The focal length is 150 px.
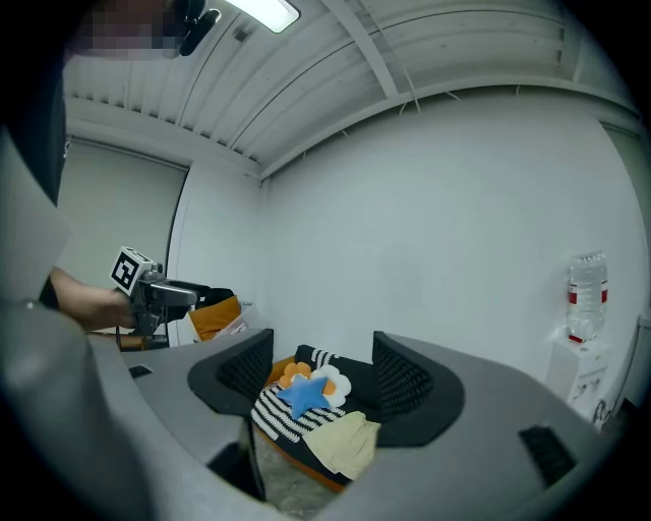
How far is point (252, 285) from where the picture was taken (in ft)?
6.32

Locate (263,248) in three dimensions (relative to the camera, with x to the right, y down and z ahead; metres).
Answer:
(-0.837, -0.133, 2.010)

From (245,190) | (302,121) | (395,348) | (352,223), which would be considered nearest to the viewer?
(395,348)

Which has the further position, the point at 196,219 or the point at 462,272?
the point at 196,219

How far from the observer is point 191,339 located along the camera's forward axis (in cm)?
114.8

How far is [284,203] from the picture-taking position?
6.349 ft

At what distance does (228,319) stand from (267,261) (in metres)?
0.87

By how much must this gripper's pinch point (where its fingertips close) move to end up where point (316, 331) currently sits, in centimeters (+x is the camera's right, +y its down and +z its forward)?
(-7.0, 60.6, 120.9)

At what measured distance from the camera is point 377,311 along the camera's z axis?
1033 millimetres

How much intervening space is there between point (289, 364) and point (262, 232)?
5.516 ft

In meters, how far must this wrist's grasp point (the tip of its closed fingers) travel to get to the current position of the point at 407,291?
1.01

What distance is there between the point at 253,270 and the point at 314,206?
3.902 ft

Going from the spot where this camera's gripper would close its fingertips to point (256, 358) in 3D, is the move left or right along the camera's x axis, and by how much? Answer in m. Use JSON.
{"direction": "left", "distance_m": 0.029}

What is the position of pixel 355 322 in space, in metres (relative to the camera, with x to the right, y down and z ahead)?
(0.231, 0.488, 1.120)

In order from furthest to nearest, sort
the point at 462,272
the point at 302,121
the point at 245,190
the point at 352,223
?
the point at 245,190 > the point at 302,121 > the point at 352,223 > the point at 462,272

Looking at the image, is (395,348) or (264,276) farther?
(264,276)

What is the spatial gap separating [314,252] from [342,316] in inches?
25.36

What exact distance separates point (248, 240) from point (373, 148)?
73.78 inches

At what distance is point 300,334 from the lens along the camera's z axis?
1.43m

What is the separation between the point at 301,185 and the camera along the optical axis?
1782 millimetres

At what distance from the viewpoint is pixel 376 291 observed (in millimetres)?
1066

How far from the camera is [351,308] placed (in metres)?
1.16

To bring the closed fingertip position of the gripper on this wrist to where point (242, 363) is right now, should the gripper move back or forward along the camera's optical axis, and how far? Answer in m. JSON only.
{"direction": "back", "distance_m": 0.050}

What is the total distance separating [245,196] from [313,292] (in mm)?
1746

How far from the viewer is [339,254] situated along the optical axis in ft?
4.28

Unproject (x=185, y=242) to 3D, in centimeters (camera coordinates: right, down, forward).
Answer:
(-154.3, -17.6, 135.1)

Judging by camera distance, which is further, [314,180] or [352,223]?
[314,180]
